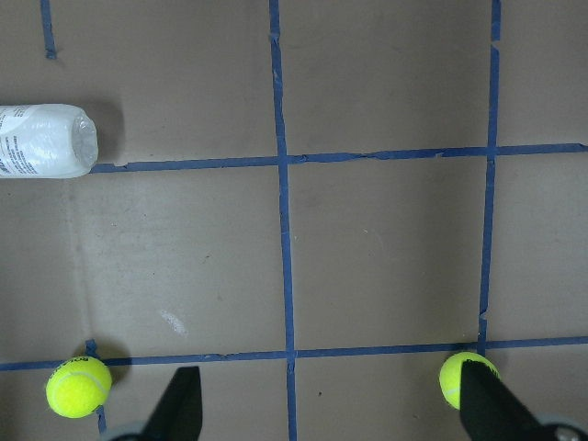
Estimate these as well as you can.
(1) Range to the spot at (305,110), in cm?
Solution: around 46.8 centimetres
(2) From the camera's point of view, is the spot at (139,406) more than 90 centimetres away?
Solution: nope
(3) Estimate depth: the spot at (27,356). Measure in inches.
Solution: around 20.5 inches
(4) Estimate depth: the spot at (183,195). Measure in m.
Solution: around 0.484 metres
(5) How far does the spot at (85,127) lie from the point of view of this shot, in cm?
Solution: around 43.8 centimetres
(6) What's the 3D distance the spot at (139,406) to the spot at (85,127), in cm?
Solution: around 34.6 centimetres
